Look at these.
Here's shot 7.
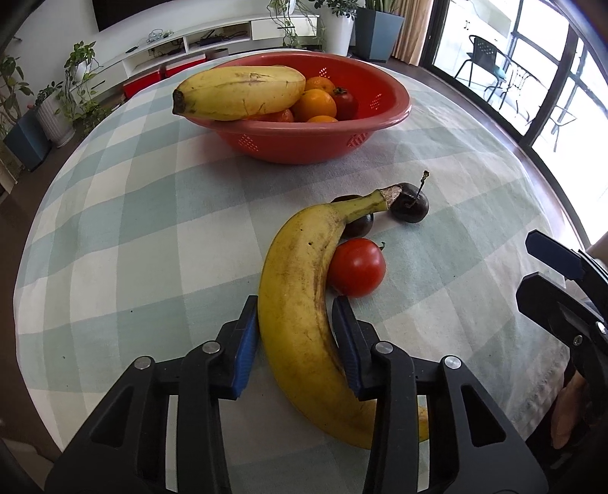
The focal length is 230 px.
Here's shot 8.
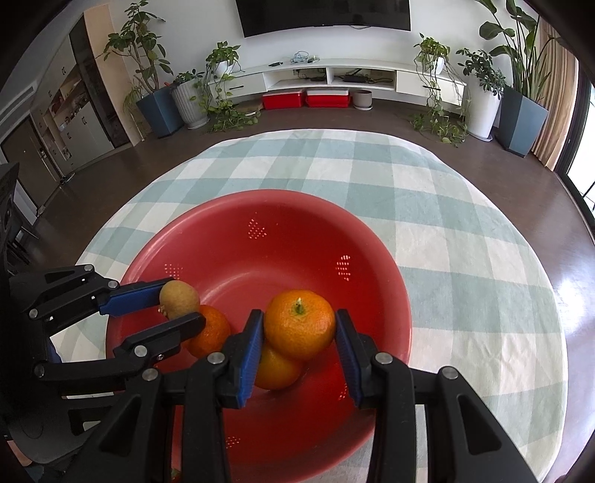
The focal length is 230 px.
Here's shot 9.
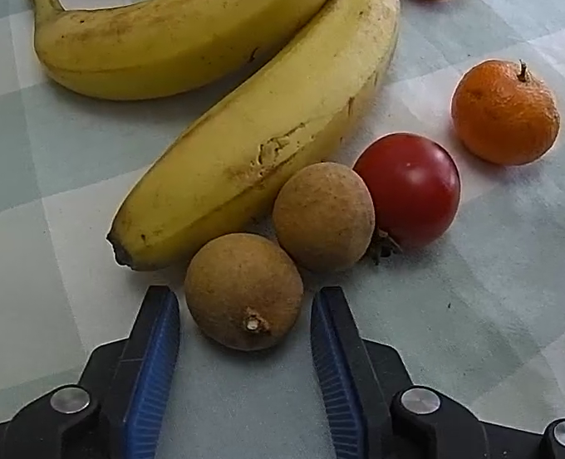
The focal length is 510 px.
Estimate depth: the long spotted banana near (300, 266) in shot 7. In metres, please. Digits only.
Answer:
0.105
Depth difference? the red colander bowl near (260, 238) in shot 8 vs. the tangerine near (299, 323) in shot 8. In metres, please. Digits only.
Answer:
0.082
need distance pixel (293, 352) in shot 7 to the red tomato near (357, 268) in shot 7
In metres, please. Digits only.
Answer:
0.050
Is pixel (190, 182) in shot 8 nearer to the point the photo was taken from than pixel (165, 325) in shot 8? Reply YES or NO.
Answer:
NO.
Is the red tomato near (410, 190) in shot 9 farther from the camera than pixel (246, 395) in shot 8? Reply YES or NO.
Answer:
YES.
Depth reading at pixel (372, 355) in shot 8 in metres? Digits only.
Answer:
0.082
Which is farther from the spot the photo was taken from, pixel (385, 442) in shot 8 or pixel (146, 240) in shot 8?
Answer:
pixel (146, 240) in shot 8
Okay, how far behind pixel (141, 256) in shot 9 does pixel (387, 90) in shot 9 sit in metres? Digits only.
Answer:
0.064
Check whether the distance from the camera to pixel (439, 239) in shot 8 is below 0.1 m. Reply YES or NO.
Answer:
NO.
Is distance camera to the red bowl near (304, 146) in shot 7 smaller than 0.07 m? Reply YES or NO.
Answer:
NO.
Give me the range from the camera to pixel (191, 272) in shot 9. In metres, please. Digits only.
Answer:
0.114
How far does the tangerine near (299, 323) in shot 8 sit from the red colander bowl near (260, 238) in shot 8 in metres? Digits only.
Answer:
0.100
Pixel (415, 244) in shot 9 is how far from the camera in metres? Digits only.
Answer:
0.138
